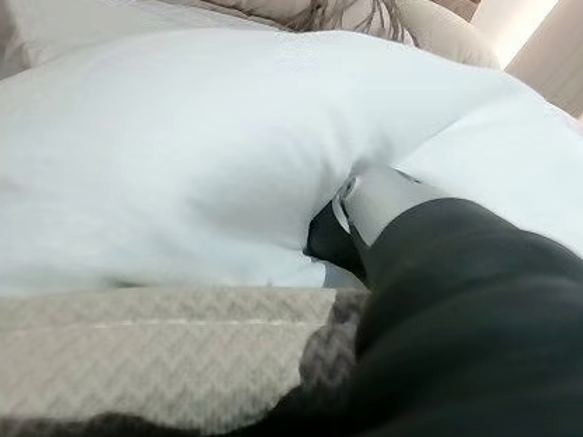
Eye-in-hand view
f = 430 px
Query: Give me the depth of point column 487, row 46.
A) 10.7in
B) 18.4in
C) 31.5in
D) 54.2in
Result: D
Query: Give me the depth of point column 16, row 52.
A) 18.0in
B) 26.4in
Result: A
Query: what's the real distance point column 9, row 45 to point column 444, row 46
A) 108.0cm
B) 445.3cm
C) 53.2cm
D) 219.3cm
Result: A
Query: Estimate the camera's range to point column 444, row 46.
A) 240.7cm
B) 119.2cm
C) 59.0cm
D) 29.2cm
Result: B
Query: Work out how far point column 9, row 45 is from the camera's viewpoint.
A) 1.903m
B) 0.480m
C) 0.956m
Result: B
